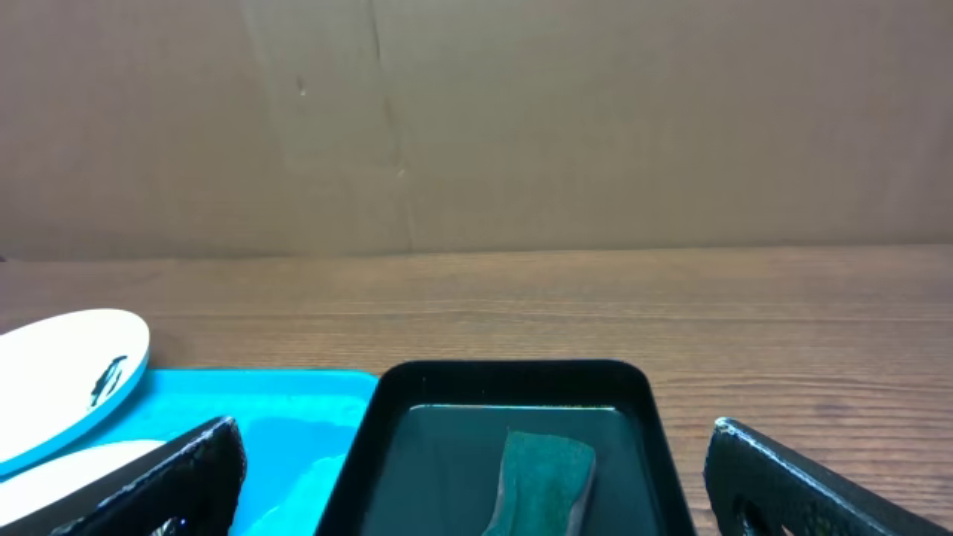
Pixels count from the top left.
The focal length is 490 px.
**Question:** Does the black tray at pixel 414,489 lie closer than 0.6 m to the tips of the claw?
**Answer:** Yep.

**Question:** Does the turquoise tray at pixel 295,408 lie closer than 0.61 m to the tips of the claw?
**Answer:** Yep.

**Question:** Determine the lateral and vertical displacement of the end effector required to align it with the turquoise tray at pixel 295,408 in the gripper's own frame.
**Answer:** Left by 0.143 m, down by 0.193 m.

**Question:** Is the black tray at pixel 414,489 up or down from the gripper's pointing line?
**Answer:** Down.

